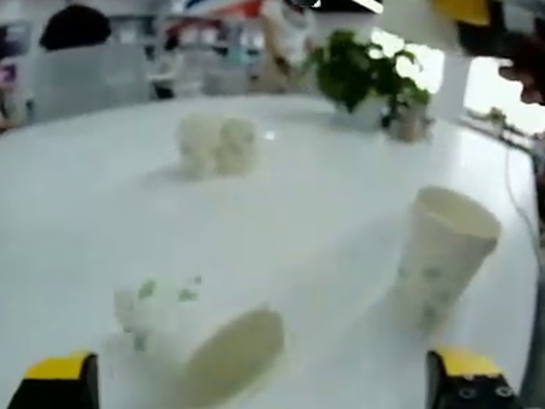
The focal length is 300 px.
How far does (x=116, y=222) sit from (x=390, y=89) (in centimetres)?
79.9

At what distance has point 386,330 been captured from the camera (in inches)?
8.00

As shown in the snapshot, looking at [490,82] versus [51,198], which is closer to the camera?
[51,198]

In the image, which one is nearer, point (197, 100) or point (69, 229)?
point (69, 229)

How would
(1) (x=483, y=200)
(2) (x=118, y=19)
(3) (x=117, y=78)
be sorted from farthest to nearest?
(2) (x=118, y=19)
(3) (x=117, y=78)
(1) (x=483, y=200)

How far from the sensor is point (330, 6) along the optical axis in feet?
18.36

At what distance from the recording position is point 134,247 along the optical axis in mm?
263

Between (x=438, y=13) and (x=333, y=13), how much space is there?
6946 mm

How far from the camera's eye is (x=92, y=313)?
7.23 inches

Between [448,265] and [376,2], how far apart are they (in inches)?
248.30

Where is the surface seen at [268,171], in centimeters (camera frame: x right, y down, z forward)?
(-0.6, -5.2, 46.8)

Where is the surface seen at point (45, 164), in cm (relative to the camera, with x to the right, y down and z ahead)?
(-42.4, -8.6, 44.5)

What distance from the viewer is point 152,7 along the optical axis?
4.06 metres

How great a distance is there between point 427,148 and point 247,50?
16.438 ft

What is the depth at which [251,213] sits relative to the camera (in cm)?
34.2

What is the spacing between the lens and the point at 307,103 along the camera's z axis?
4.109 ft

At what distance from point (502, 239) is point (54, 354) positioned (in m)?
0.55

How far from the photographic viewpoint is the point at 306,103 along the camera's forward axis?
1.25 metres

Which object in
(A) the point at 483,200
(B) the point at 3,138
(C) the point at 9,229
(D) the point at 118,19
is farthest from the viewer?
(D) the point at 118,19

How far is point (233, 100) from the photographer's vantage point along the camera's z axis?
1.14 metres

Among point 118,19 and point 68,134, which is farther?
point 118,19

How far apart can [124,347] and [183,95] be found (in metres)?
2.79

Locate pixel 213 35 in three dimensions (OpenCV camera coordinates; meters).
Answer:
(-1.045, -3.162, 4.907)
